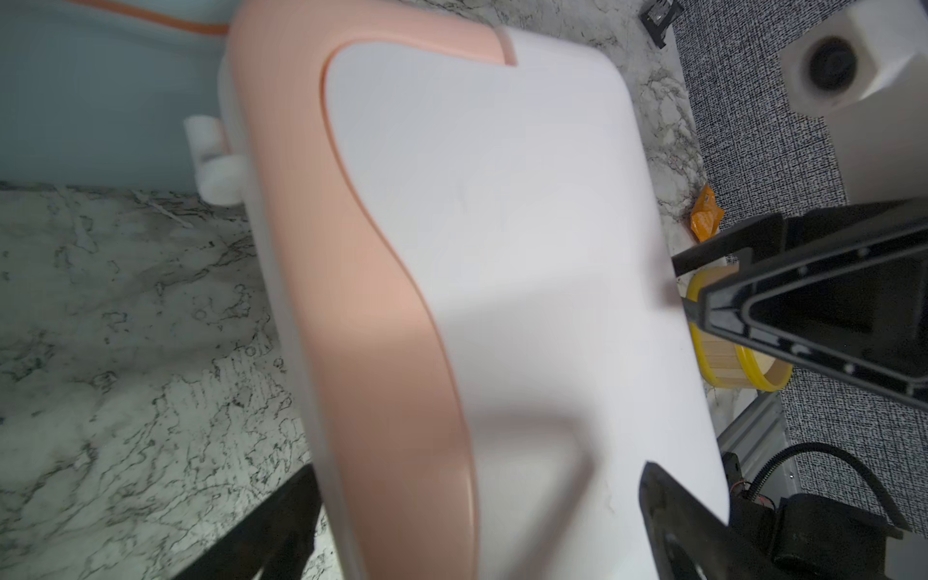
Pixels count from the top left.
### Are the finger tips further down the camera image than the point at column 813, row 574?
No.

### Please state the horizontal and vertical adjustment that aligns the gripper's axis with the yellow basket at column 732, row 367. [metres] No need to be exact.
0.32 m right / 0.17 m down.

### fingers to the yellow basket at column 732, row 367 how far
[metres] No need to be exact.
Approximately 0.44 m.

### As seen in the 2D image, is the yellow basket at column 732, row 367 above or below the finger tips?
Above.

